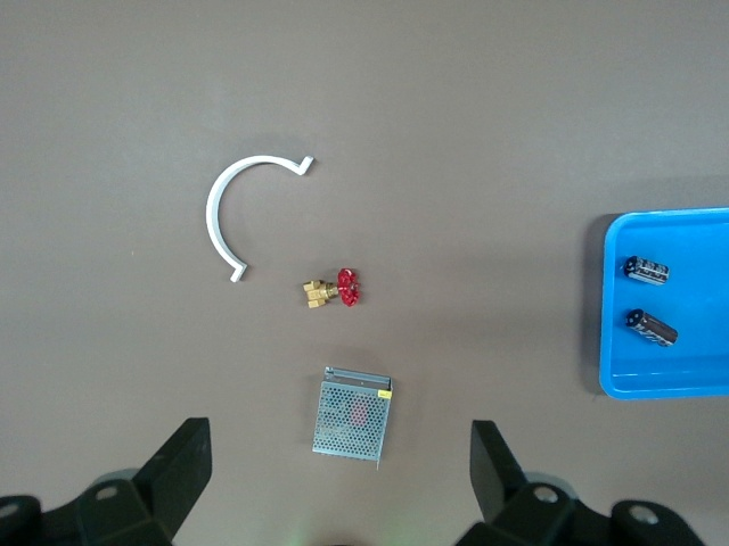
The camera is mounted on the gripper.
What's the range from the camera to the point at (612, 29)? Seen from the camera, the point at (612, 29) lies at a depth of 0.566 m.
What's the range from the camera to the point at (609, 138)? Seen from the camera, the point at (609, 138) lies at a depth of 0.589 m.
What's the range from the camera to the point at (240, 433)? Seen from the camera, the point at (240, 433) lies at a depth of 0.670 m.
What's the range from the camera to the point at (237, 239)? Seen from the camera, the point at (237, 239) lies at a depth of 0.619 m.
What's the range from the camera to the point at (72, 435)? Seen from the camera, the point at (72, 435) lies at a depth of 0.673 m.
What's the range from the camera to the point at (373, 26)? Seen from the camera, the point at (373, 26) lies at a depth of 0.569 m.
